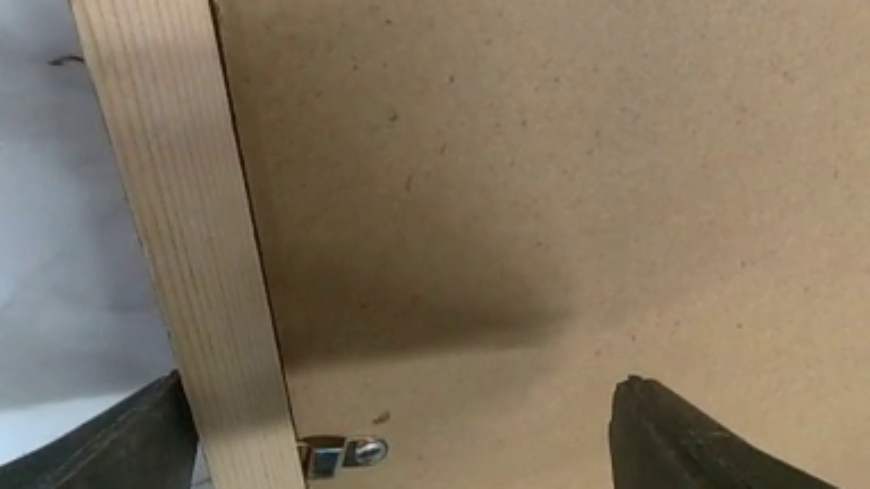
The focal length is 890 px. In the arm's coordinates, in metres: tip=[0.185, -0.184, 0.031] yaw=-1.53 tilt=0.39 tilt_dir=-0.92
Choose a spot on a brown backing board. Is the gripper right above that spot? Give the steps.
Brown backing board: pixel (723, 69)
Where the gripper would land: (390, 352)
Gap right in the image ~ 0.059 m
Gap up in the image ~ 0.046 m
Image right, in the arm's axes = (cos(yaw), sin(yaw)) = (cos(-1.53), sin(-1.53)) = (0.041, -0.999)
Image up, in the arm's axes = (-sin(yaw), cos(yaw)) = (0.999, 0.041)
Move = gap right * image right + gap up * image up = 0.059 * (0.041, -0.999) + 0.046 * (0.999, 0.041) = (0.048, -0.057) m
Goal = tip + move = (0.185, -0.184) + (0.048, -0.057) = (0.233, -0.241) m
Length of the move = sqrt(0.048**2 + (-0.057)**2) = 0.075 m
Lined up (within 0.02 m)? 0.075 >= 0.02, so no
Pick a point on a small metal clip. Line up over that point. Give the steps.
Small metal clip: pixel (325, 453)
Where the gripper would land: (390, 352)
Gap right in the image ~ -0.014 m
Gap up in the image ~ -0.021 m
Image right, in the arm's axes = (cos(yaw), sin(yaw)) = (cos(-1.53), sin(-1.53)) = (0.041, -0.999)
Image up, in the arm's axes = (-sin(yaw), cos(yaw)) = (0.999, 0.041)
Move = gap right * image right + gap up * image up = -0.014 * (0.041, -0.999) + (-0.021) * (0.999, 0.041) = (-0.022, 0.013) m
Goal = tip + move = (0.185, -0.184) + (-0.022, 0.013) = (0.163, -0.171) m
Length of the move = sqrt((-0.022)**2 + 0.013**2) = 0.026 m
Lined up before the move (within 0.02 m)? 0.026 >= 0.02, so no
